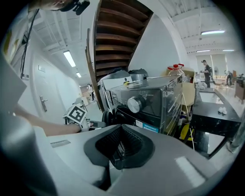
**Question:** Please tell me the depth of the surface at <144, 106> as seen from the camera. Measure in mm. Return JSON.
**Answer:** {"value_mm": 192}

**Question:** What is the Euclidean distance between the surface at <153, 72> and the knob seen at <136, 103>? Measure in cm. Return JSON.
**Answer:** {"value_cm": 146.9}

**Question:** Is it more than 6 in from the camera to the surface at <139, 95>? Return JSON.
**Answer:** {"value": true}

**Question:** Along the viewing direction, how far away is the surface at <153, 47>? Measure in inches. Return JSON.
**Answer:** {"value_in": 39.5}

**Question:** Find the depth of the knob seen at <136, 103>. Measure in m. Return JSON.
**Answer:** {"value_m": 0.199}

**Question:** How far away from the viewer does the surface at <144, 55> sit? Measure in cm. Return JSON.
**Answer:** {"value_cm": 126.8}

